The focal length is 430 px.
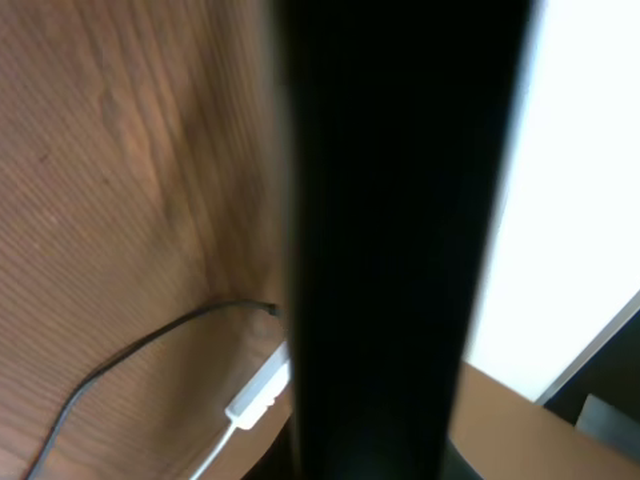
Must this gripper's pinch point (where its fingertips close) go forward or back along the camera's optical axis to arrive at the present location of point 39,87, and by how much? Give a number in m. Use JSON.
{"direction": "forward", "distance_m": 0.129}

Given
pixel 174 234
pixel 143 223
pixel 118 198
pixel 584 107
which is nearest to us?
pixel 118 198

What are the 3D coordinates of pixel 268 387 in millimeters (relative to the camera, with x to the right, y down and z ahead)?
(-64, 188, 562)

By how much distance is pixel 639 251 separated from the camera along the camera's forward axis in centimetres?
47.7

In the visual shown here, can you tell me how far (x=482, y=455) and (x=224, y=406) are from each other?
584mm

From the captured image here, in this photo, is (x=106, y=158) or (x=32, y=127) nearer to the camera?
(x=32, y=127)

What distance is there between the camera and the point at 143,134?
28.0 centimetres

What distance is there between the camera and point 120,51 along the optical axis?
245 mm

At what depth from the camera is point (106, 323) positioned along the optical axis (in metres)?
0.332

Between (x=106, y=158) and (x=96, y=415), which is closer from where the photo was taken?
(x=106, y=158)

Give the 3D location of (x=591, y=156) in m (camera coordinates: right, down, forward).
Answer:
(0.292, -0.090, 0.439)

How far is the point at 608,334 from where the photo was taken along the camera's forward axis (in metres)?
0.620

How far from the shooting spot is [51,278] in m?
0.280

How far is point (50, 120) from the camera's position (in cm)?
23.5

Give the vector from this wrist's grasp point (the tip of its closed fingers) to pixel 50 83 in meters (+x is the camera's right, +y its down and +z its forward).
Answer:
(-0.141, -0.111, 0.132)

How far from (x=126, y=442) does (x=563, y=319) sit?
2.004ft

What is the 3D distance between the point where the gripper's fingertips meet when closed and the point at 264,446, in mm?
714

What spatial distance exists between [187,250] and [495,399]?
807 mm

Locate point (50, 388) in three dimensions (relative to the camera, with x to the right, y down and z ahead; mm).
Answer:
(-188, 104, 321)

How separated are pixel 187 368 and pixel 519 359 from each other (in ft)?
2.118

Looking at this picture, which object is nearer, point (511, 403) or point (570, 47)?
point (570, 47)

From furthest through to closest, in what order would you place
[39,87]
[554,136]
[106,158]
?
[554,136], [106,158], [39,87]

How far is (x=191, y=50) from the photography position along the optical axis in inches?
10.87

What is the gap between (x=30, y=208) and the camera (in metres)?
0.249

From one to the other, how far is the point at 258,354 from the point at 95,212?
31.9 cm

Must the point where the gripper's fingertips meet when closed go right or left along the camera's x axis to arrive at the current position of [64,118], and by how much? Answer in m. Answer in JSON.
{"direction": "left", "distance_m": 0.142}

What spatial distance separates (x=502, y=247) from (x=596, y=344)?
0.759ft
